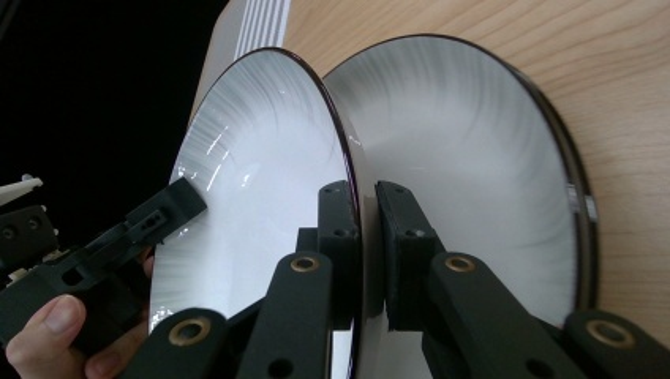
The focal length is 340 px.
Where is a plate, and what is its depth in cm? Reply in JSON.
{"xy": [462, 138], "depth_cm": 11.4}
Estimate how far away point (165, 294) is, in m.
0.198
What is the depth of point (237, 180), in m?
0.197
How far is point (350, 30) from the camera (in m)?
0.253
